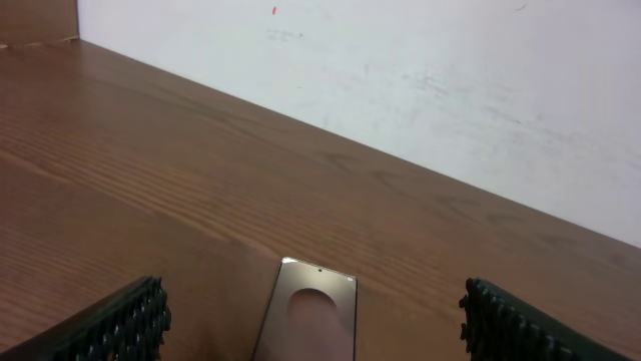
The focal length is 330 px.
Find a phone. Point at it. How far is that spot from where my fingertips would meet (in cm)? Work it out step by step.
Where the fingertips would meet: pixel (320, 296), depth: about 9.5 cm
Phone: pixel (307, 330), depth: about 26.6 cm
Forward = object depth - fingertip depth = 26.6 - 9.5 = 17.1 cm
Right of the fingertips: about -1.2 cm
Down from the fingertips: about 8.9 cm
Straight-line distance = sqrt(forward^2 + right^2 + down^2) = sqrt(17.1^2 + (-1.2)^2 + 8.9^2) = 19.3 cm
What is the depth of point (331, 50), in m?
0.541
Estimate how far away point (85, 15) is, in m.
0.565
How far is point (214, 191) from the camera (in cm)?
37.0
